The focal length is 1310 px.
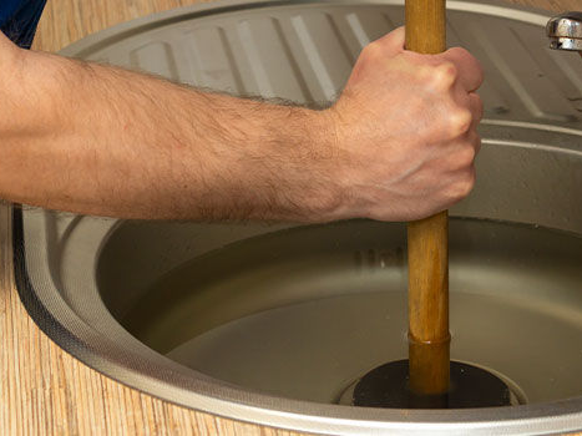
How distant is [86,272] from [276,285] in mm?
290

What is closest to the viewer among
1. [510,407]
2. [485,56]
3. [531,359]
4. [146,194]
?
[510,407]

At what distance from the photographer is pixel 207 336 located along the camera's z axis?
125cm

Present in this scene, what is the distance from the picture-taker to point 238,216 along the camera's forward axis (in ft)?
3.30

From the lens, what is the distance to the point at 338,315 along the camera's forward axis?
4.19ft

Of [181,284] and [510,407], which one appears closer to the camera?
[510,407]

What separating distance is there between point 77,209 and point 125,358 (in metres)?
0.13

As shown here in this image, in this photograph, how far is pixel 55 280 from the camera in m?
1.03

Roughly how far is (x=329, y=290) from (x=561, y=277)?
0.23 metres

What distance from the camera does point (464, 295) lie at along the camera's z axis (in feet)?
4.22

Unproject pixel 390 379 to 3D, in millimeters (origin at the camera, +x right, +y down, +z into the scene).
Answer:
(86, 139, 1124)

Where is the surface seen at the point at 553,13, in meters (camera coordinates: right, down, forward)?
(0.29, -0.23, 1.44)

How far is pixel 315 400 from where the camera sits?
114 cm

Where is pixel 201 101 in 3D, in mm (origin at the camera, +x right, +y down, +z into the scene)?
(-66, -87, 980)

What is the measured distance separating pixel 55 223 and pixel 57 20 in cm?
46

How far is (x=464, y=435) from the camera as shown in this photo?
0.78 metres

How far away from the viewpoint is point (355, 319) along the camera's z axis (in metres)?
1.27

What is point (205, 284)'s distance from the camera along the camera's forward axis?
4.28ft

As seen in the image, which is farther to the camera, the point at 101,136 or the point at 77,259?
the point at 77,259

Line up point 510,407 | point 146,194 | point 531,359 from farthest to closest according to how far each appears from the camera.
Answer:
point 531,359, point 146,194, point 510,407

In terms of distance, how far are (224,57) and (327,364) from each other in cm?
40

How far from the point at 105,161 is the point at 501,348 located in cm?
45

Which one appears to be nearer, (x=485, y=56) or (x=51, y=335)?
(x=51, y=335)
